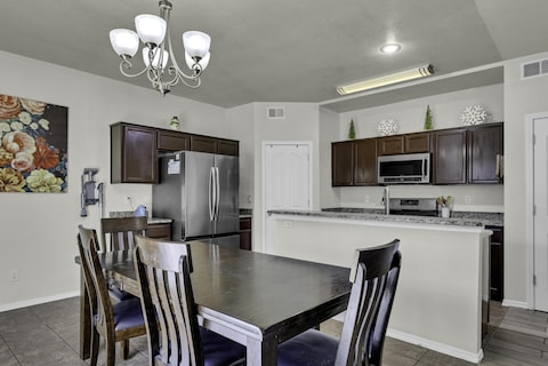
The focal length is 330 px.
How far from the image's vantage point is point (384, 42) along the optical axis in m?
3.32

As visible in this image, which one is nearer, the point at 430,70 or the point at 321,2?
the point at 321,2

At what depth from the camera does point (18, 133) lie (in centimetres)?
358

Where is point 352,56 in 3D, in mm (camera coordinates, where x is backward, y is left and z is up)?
(-3656, -863, 1386)

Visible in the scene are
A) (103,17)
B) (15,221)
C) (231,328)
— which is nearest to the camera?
(231,328)

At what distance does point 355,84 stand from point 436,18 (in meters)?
1.58

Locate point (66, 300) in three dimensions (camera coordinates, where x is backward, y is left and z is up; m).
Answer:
(-3.75, 2.40, -1.36)

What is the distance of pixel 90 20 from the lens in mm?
2861

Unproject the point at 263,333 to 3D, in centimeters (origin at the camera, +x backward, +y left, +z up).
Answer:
(-113, 4, -53)

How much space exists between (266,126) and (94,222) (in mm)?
2912

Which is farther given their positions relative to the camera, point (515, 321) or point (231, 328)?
point (515, 321)

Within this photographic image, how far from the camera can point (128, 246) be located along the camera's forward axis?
2.93 m

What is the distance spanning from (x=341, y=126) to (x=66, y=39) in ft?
14.0

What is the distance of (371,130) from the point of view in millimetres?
5604

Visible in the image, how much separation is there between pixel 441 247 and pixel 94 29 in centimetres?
354

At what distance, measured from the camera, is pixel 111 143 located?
14.1 feet

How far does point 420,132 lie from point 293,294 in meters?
4.07

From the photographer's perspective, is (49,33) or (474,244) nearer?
(474,244)

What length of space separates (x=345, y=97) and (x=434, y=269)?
3.19m

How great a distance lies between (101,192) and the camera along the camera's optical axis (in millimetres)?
4139

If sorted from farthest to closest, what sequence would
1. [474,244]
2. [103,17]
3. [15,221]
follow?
[15,221]
[103,17]
[474,244]

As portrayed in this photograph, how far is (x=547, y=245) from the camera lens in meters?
3.38

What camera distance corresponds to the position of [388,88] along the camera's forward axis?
464 centimetres
